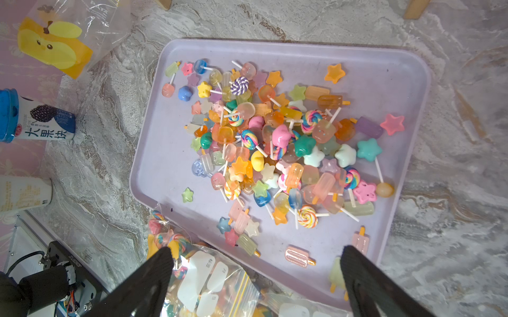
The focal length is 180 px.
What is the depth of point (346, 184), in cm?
19.1
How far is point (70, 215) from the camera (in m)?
0.405
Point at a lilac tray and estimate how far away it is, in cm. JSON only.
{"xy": [385, 84], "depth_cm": 19.5}
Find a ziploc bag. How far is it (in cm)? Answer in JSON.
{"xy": [69, 32], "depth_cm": 32.3}
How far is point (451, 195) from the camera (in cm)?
17.1
